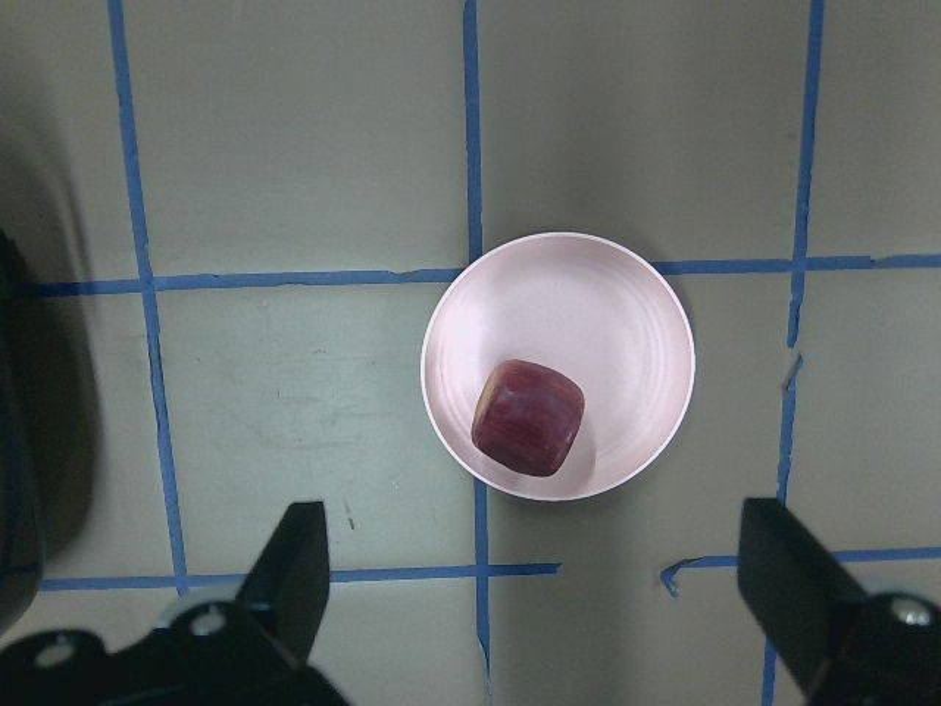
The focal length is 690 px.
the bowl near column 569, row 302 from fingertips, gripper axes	Right: 0.045 m; up: 0.001 m; forward: 0.357 m
